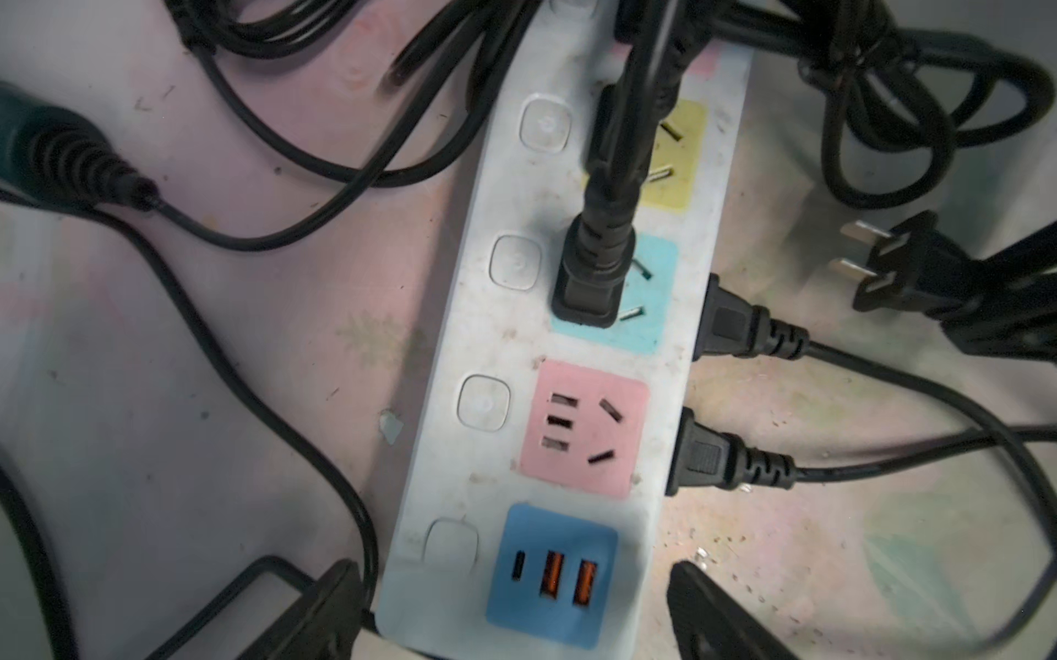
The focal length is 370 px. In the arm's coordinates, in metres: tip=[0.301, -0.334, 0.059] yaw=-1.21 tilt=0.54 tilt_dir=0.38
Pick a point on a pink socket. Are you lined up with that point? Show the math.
Pink socket: at (584, 428)
Where the gripper would land: (517, 544)
Gap right in the picture ≈ 0.020 m
Gap up in the picture ≈ 0.030 m
Picture right, in the arm's axes = (cos(yaw), sin(yaw)) = (cos(-1.21), sin(-1.21)) = (0.353, -0.936)
Picture up, in the arm's axes = (-sin(yaw), cos(yaw)) = (0.936, 0.353)
Move = gap right × picture right + gap up × picture up = 0.020 × (0.353, -0.936) + 0.030 × (0.936, 0.353) = (0.035, -0.008) m
New position = tip + move = (0.301, -0.334) + (0.035, -0.008) = (0.336, -0.342) m
Length of the move = √(0.035² + (-0.008)²) = 0.036 m
Lined up (within 0.02 m)? 0.036 ≥ 0.02, so no
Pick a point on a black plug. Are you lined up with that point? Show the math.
Black plug: at (589, 279)
Where the gripper would land: (517, 544)
Gap right in the picture ≈ 0.019 m
Gap up in the picture ≈ 0.067 m
Picture right, in the arm's axes = (cos(yaw), sin(yaw)) = (cos(-1.21), sin(-1.21)) = (0.353, -0.936)
Picture up, in the arm's axes = (-sin(yaw), cos(yaw)) = (0.936, 0.353)
Move = gap right × picture right + gap up × picture up = 0.019 × (0.353, -0.936) + 0.067 × (0.936, 0.353) = (0.069, 0.006) m
New position = tip + move = (0.301, -0.334) + (0.069, 0.006) = (0.370, -0.328) m
Length of the move = √(0.069² + 0.006²) = 0.069 m
Lined up (within 0.02 m)? 0.069 ≥ 0.02, so no
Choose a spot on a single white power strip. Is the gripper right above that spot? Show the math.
Single white power strip: at (446, 473)
Where the gripper would land: (517, 544)
Gap right in the picture ≈ -0.021 m
Gap up in the picture ≈ 0.019 m
Picture right, in the arm's axes = (cos(yaw), sin(yaw)) = (cos(-1.21), sin(-1.21)) = (0.353, -0.936)
Picture up, in the arm's axes = (-sin(yaw), cos(yaw)) = (0.936, 0.353)
Move = gap right × picture right + gap up × picture up = -0.021 × (0.353, -0.936) + 0.019 × (0.936, 0.353) = (0.010, 0.026) m
New position = tip + move = (0.301, -0.334) + (0.010, 0.026) = (0.311, -0.308) m
Length of the move = √(0.010² + 0.026²) = 0.028 m
Lined up (within 0.02 m)? 0.028 ≥ 0.02, so no
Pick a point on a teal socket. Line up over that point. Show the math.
Teal socket: at (652, 319)
Where the gripper would land: (517, 544)
Gap right in the picture ≈ 0.040 m
Gap up in the picture ≈ 0.060 m
Picture right, in the arm's axes = (cos(yaw), sin(yaw)) = (cos(-1.21), sin(-1.21)) = (0.353, -0.936)
Picture up, in the arm's axes = (-sin(yaw), cos(yaw)) = (0.936, 0.353)
Move = gap right × picture right + gap up × picture up = 0.040 × (0.353, -0.936) + 0.060 × (0.936, 0.353) = (0.070, -0.016) m
New position = tip + move = (0.301, -0.334) + (0.070, -0.016) = (0.371, -0.350) m
Length of the move = √(0.070² + (-0.016)²) = 0.072 m
Already lined up (within 0.02 m)? 0.072 ≥ 0.02, so no
